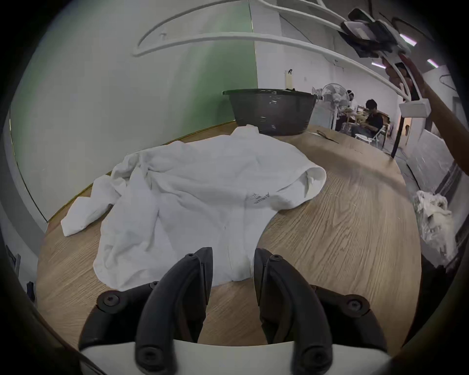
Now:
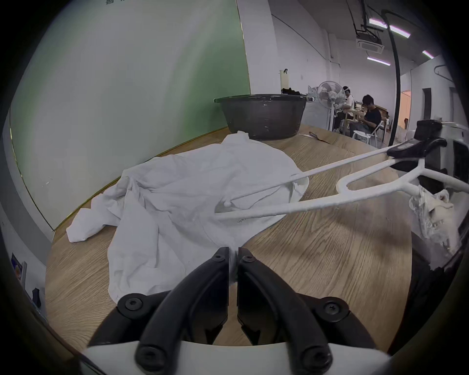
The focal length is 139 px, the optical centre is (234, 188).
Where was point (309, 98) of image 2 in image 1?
[319, 96]
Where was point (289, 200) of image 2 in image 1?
[305, 194]
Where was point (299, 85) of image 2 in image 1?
[303, 86]
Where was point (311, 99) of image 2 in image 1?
[320, 98]
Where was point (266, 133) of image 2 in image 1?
[273, 130]
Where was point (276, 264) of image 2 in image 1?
[302, 260]
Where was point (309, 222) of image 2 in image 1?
[329, 217]
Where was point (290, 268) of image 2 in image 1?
[317, 264]
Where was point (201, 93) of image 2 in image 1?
[209, 85]
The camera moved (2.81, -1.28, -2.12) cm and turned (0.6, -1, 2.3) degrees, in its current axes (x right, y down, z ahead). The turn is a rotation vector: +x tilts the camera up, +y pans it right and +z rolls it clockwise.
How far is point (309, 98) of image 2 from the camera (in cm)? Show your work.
In image 1: (319, 96)
Lens distortion: too large to triangulate
Estimated depth: about 37.7 cm
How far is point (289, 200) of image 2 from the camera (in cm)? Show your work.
In image 1: (305, 194)
Lens distortion: too large to triangulate
Estimated depth: about 20.9 cm
